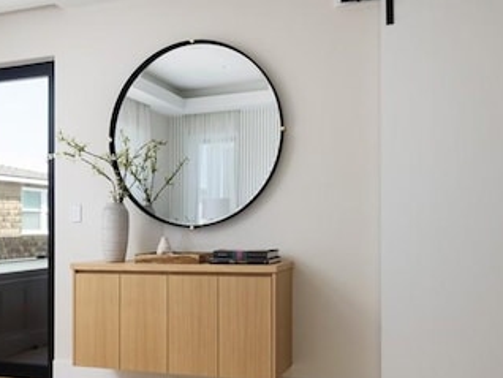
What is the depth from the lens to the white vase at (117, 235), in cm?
351.7
